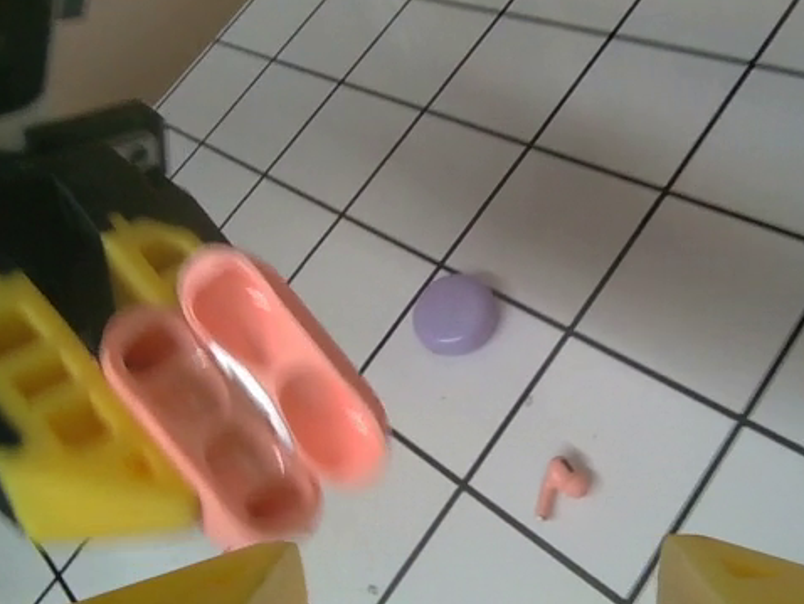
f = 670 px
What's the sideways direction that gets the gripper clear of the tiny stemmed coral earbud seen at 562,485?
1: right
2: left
2
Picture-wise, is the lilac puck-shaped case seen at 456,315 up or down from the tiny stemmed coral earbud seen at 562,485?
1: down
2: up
2
